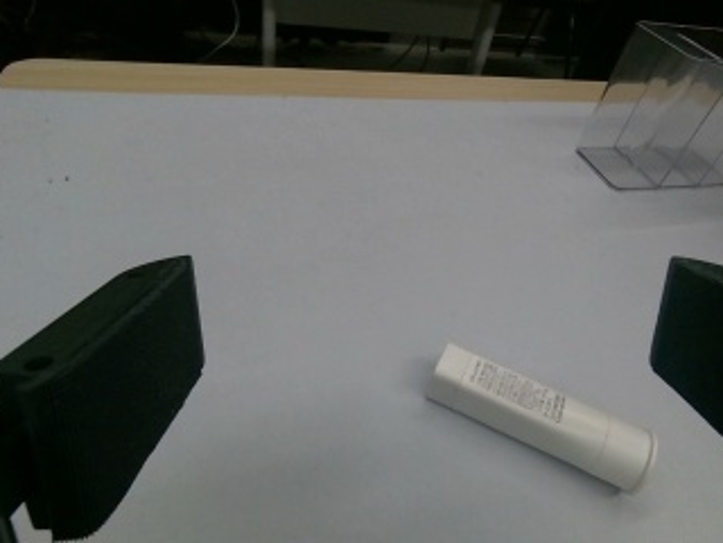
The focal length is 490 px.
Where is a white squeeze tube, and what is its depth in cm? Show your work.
Position in the image: (477, 388)
Endpoints: (436, 366), (649, 467)
Span in the image = sqrt((649 - 436)^2 + (467 - 366)^2) = 236 px
Physical span ≈ 9.1 cm
Distance = focal length * physical span / span in the image = 490 * 9.1 / 236 = 18.9 cm
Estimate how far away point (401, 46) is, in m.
2.132
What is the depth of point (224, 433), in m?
0.190
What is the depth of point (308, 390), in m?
0.210
